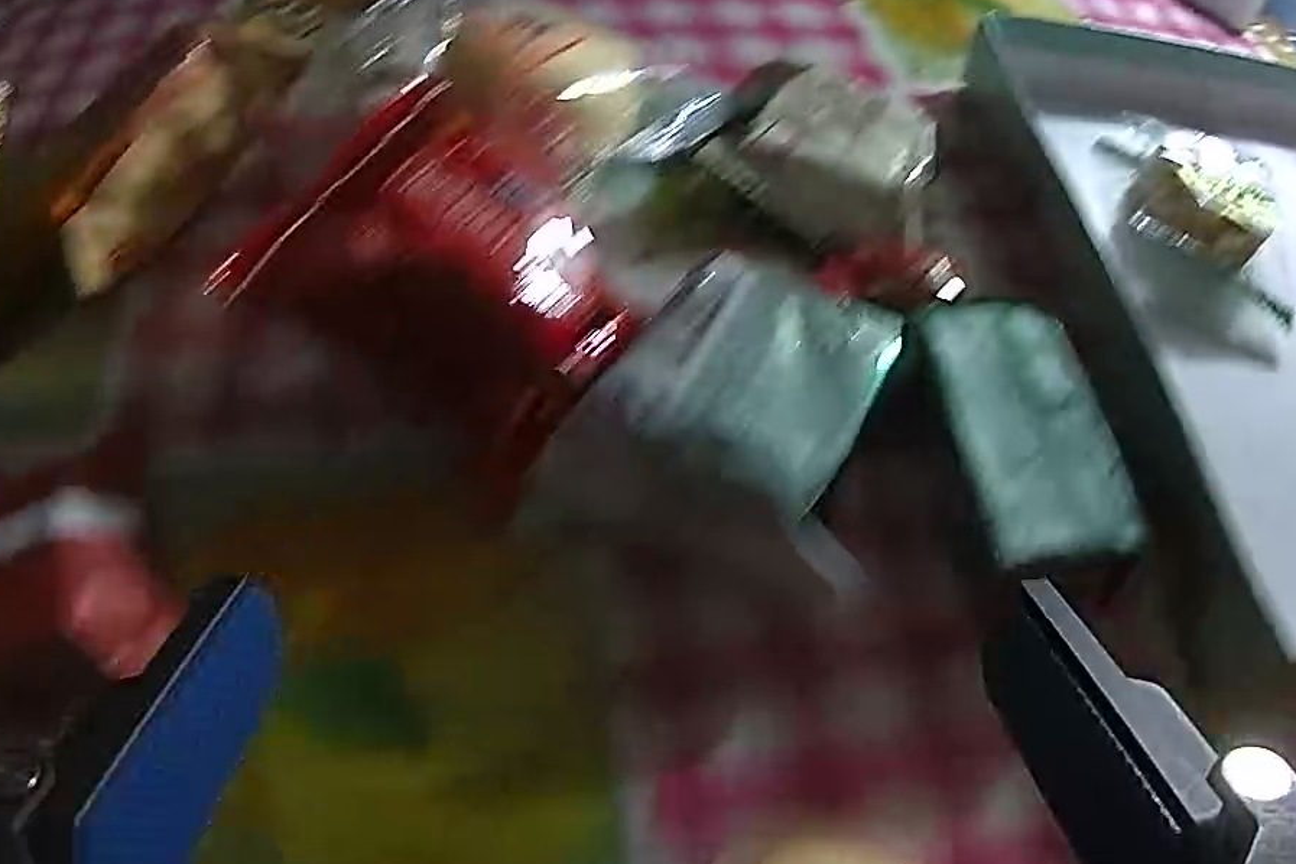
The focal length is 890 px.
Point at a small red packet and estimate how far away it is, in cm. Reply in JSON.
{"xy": [431, 250], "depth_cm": 17.2}
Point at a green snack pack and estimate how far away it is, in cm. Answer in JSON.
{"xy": [1042, 458], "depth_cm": 17.4}
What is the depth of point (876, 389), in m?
0.183
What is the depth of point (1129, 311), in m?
0.198
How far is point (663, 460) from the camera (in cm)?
17.2
